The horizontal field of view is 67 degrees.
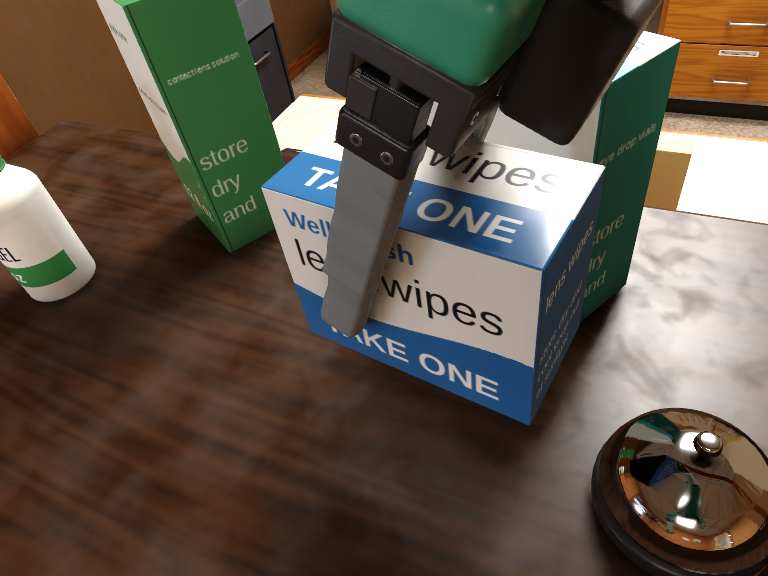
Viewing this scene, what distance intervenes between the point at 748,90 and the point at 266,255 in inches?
94.94

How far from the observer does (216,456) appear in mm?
349

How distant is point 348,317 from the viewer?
0.220 m

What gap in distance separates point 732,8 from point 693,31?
137 mm

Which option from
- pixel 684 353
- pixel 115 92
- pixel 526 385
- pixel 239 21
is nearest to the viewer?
pixel 526 385

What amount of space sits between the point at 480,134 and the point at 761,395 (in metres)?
0.240

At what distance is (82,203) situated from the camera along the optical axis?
1.876 feet

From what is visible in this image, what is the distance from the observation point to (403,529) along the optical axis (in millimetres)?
302

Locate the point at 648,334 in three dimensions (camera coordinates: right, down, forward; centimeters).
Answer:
(16.9, 3.0, 36.8)

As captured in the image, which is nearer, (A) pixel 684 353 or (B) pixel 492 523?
(B) pixel 492 523

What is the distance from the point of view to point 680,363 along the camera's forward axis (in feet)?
1.146

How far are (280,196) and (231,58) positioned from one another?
0.235m

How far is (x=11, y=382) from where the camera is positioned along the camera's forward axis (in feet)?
1.361

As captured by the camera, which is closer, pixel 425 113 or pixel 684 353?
pixel 425 113

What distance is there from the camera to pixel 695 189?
0.877 meters

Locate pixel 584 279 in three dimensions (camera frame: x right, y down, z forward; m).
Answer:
(0.080, -0.003, 0.228)

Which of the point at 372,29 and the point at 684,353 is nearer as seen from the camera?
the point at 372,29

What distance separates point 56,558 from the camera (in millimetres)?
317

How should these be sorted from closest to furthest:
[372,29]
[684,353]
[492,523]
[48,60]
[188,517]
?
[372,29]
[492,523]
[188,517]
[684,353]
[48,60]

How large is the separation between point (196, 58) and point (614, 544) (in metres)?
0.382

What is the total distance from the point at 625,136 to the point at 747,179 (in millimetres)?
731

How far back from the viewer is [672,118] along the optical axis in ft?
7.975

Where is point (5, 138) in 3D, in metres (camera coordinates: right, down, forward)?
(-0.442, -0.175, 0.672)
